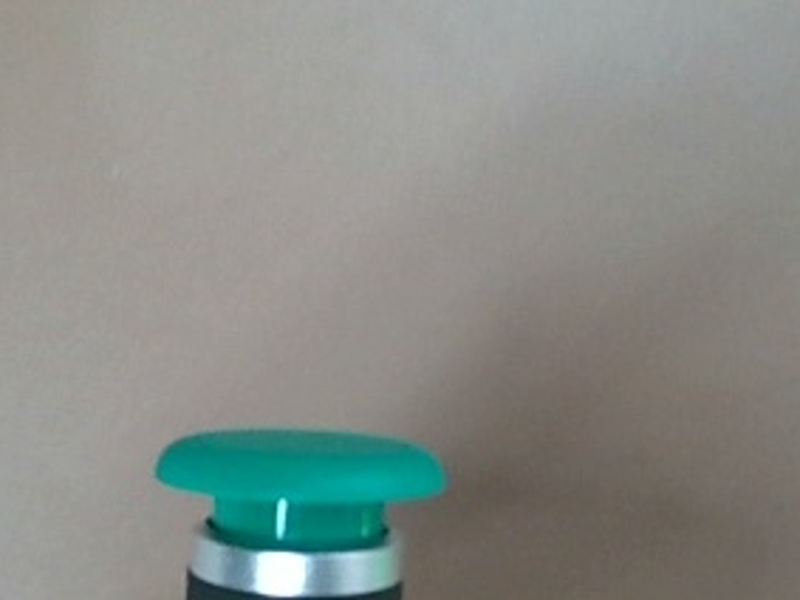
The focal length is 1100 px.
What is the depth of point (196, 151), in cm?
40.7
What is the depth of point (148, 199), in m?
0.415
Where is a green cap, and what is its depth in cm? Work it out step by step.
Pixel: (289, 491)
Edges: (190, 491), (439, 491)
Size in pixels = 439 - 190 = 249 px
True size ≈ 3.4 cm
Depth = focal length * true size / size in pixels = 1100 * 3.4 / 249 = 15.0 cm
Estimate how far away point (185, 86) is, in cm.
40.0
